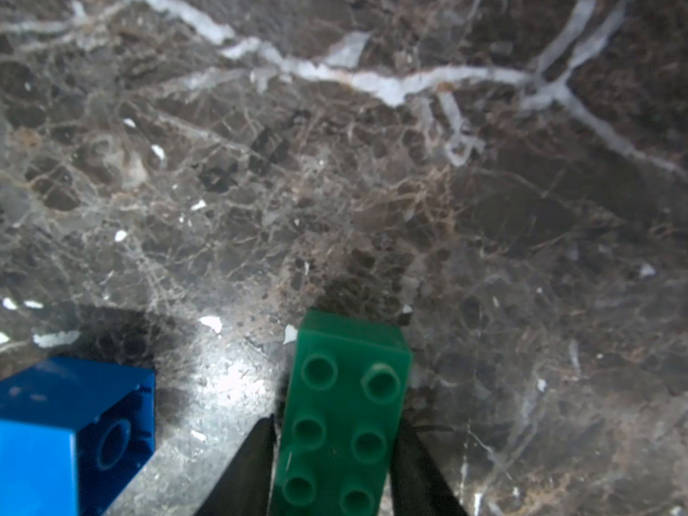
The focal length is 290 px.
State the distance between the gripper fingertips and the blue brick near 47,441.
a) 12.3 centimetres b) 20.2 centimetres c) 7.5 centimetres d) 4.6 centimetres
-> c)
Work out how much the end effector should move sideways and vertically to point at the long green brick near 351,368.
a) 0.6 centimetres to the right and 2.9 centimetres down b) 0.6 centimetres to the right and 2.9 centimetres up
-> b)
